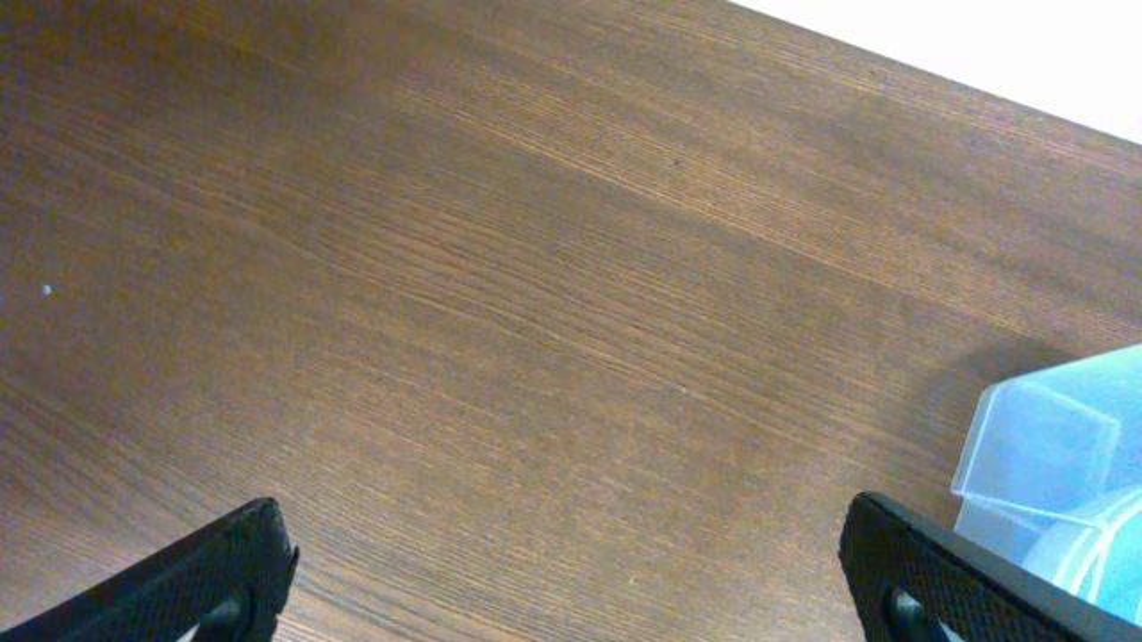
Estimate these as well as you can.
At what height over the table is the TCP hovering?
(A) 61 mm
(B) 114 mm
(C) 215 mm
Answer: C
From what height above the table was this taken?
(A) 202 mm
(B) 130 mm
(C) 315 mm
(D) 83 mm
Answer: C
